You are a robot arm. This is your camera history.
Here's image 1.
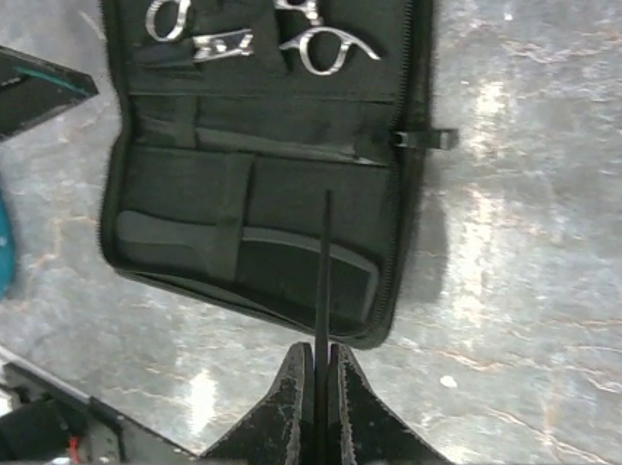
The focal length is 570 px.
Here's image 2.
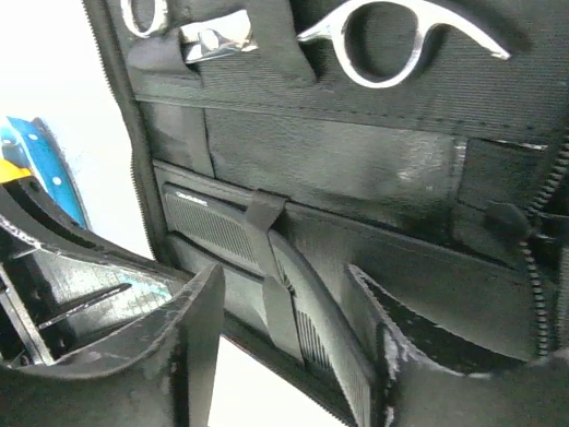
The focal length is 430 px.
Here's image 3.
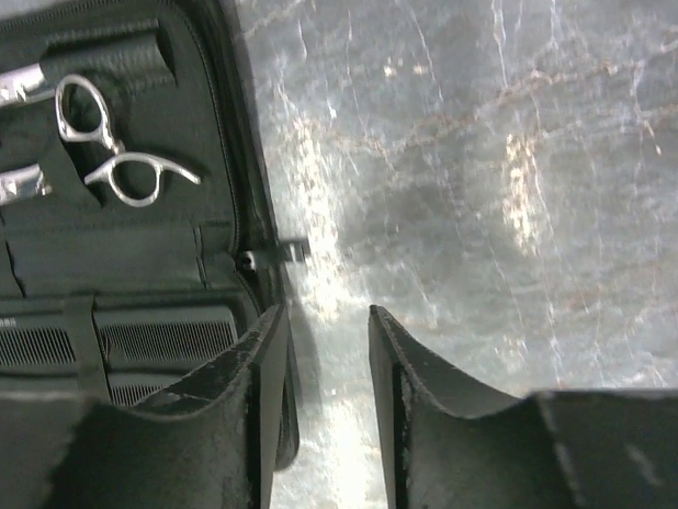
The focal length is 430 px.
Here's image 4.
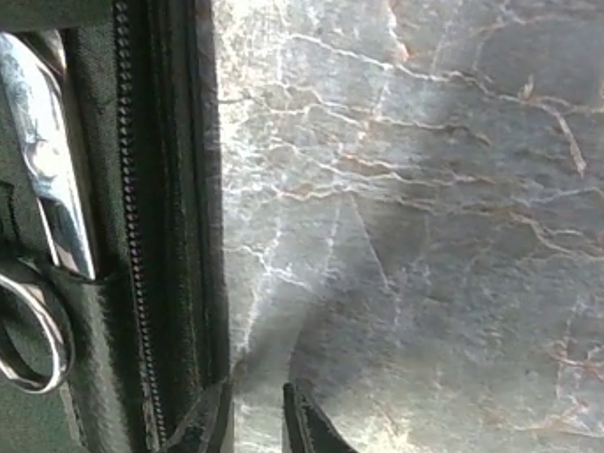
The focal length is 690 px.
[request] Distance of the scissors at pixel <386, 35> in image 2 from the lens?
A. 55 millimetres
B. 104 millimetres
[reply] B
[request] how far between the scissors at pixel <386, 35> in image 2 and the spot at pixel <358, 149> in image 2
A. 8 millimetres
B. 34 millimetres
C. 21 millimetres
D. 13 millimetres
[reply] B
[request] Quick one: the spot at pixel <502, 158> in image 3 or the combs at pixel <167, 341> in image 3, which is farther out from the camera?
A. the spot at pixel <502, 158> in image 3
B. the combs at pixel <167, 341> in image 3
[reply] B
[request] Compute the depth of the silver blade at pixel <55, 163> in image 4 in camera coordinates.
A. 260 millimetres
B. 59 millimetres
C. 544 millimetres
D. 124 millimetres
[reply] D
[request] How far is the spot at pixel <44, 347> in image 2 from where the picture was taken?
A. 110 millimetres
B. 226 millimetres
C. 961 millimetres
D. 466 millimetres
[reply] B
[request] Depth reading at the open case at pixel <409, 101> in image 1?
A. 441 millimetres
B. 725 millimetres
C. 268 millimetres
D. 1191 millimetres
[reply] C
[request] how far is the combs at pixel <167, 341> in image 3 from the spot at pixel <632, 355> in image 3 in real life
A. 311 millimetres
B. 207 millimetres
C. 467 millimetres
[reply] B
